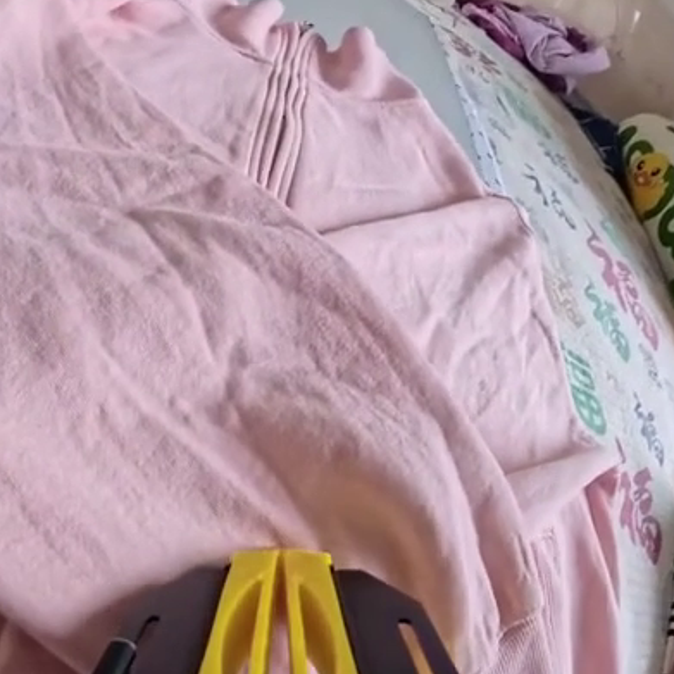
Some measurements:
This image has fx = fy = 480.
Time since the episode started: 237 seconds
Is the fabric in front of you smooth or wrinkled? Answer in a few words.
Wrinkled, with some folds

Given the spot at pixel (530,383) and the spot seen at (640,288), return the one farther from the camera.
The spot seen at (640,288)

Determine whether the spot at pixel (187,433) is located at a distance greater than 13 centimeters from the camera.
Yep

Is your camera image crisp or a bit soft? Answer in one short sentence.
The image is a bit soft, with fine details slightly blurred.

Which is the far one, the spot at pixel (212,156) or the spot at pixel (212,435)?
The spot at pixel (212,156)

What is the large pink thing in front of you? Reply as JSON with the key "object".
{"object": "garment"}

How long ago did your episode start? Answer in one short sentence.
The episode started 237 seconds ago.

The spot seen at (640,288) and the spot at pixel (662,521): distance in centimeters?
57.0 centimeters

